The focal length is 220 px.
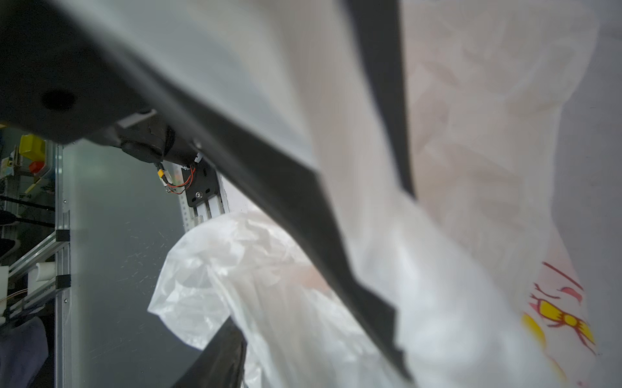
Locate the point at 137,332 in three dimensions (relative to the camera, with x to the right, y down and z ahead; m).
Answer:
(-0.303, 0.239, 0.400)

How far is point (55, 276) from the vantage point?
0.51m

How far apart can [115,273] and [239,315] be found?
0.52 m

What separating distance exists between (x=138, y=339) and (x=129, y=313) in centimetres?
5.0

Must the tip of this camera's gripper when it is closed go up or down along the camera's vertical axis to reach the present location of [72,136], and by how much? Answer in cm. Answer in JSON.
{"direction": "up", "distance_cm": 6.4}

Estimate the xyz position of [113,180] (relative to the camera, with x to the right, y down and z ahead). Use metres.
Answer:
(-0.446, -0.030, 0.513)

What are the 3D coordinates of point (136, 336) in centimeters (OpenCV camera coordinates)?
(-30.4, 24.5, 39.9)

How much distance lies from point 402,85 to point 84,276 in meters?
0.71

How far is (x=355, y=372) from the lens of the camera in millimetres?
93

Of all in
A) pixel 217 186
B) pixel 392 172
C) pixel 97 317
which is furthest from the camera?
pixel 97 317

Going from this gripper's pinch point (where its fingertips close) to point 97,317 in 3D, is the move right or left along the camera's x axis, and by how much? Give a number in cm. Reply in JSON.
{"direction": "left", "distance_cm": 42.7}

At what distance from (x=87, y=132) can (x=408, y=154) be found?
0.251 feet

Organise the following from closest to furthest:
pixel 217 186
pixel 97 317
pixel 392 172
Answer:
pixel 392 172 < pixel 217 186 < pixel 97 317

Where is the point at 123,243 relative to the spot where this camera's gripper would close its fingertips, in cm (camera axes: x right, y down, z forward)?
(-37.9, 4.9, 36.4)

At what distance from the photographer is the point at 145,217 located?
1.465ft

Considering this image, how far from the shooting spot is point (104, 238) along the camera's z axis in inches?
19.21

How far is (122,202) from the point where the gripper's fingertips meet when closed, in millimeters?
561

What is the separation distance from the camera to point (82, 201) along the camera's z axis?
55.0cm

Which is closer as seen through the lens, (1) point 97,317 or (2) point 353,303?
(2) point 353,303

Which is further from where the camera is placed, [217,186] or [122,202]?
[122,202]

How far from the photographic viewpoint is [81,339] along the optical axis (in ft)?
1.50

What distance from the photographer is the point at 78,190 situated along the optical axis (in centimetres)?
56.7

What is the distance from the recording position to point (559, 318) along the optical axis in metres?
0.19

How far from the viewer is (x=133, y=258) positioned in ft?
1.44

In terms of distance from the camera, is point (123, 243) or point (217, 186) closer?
point (217, 186)

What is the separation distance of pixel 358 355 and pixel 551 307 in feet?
0.71

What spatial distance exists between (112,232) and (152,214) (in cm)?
13.0
